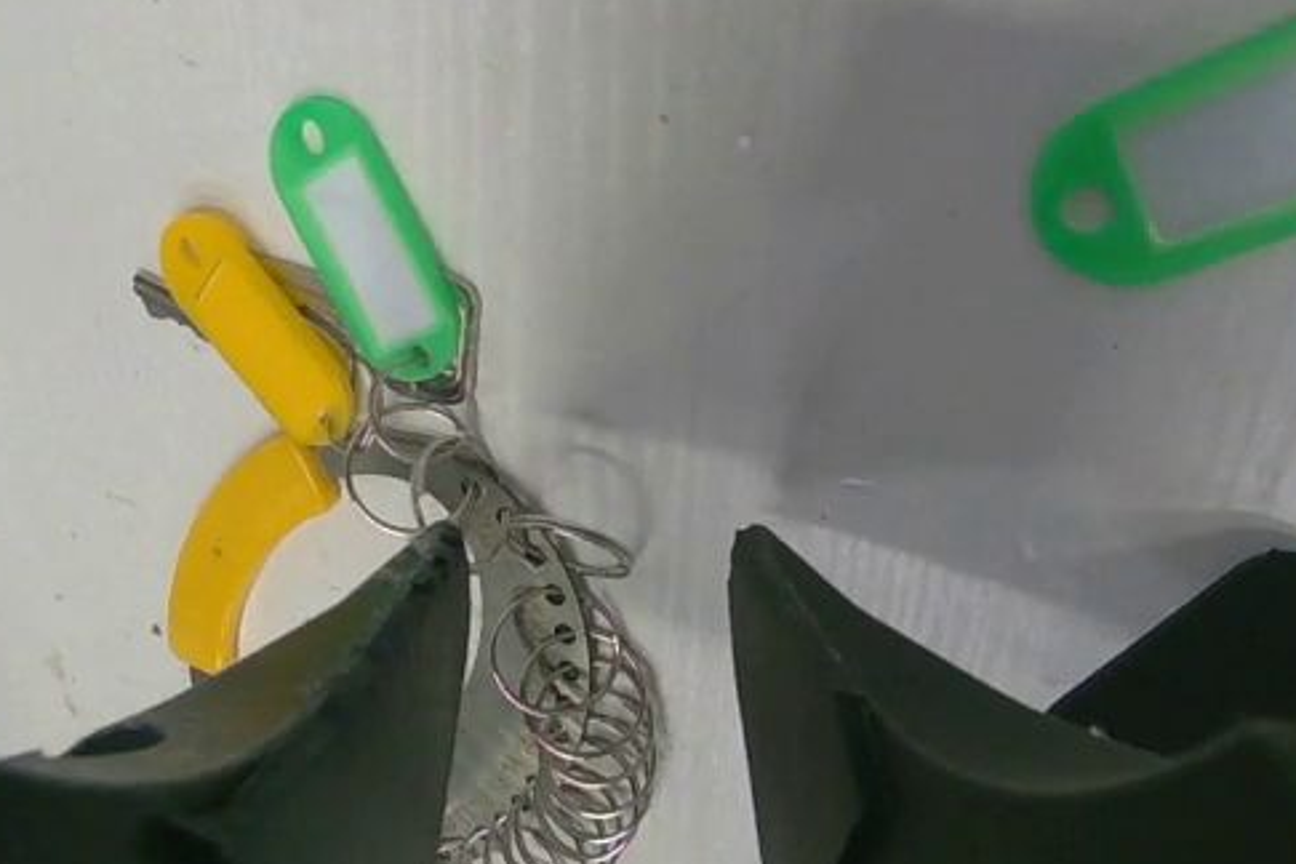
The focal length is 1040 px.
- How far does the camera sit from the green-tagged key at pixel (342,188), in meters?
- Around 0.167m.
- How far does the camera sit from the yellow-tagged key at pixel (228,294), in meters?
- Around 0.185m.
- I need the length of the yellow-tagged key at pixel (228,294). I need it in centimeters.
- 4.9cm, roughly.
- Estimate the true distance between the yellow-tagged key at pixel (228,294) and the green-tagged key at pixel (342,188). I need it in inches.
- Looks like 1.4in.
